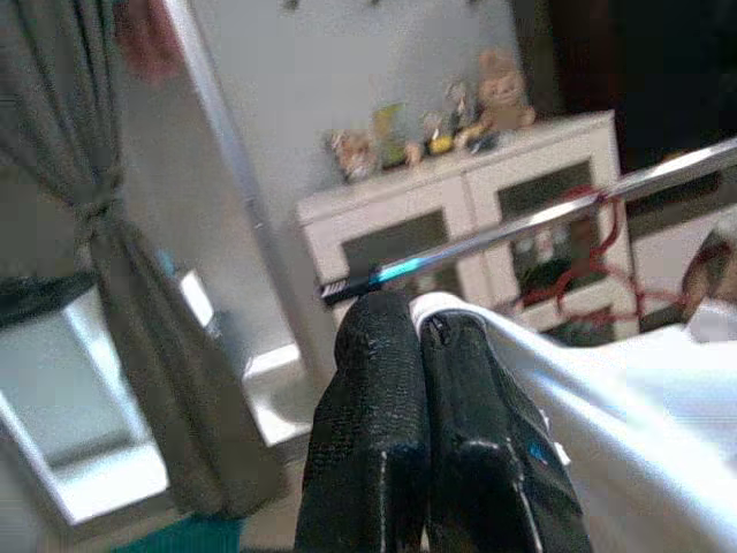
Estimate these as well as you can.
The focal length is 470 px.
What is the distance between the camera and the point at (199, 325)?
About 115.8 centimeters.
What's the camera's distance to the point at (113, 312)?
About 121.7 centimeters.
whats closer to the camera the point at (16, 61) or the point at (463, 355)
The point at (463, 355).
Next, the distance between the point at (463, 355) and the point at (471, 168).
About 93.3 centimeters.
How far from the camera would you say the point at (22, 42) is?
About 100.5 centimeters.
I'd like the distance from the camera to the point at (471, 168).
About 95.4 centimeters.
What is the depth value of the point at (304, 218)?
About 93.6 centimeters.
